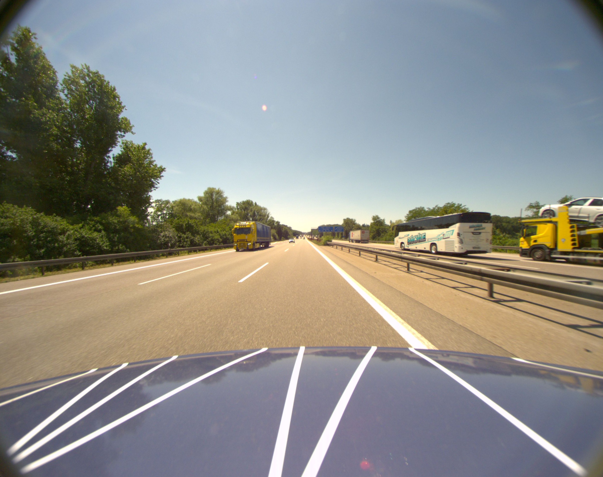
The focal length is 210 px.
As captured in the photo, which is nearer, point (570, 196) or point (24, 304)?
point (24, 304)

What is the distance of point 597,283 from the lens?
7.37 metres

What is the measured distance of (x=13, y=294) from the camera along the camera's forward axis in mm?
7267

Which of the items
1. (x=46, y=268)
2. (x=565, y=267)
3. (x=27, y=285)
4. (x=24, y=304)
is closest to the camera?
(x=24, y=304)

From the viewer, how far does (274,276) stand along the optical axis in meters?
9.36

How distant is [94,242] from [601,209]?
3286 cm

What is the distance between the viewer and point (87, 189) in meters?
19.9

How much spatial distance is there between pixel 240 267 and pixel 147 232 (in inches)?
630

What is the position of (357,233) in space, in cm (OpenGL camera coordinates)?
(1688, 213, -6518)

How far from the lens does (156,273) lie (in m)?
11.3

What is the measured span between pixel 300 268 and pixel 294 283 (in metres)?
3.54

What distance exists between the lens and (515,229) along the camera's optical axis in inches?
524

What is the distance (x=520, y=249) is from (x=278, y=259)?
630 inches

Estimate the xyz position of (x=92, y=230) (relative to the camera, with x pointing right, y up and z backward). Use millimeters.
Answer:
(-16540, 841, -16617)

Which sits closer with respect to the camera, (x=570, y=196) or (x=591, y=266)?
(x=591, y=266)

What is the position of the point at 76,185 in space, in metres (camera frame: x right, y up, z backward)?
(-21.36, 5.19, -20.01)

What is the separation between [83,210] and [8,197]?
4.64 meters

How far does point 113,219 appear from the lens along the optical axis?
17.9 m

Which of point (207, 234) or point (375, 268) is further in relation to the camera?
point (207, 234)

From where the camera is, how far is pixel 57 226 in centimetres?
1411

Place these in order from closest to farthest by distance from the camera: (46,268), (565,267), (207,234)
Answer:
(46,268) < (565,267) < (207,234)

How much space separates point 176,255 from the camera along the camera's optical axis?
2511 centimetres

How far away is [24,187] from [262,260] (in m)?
20.3
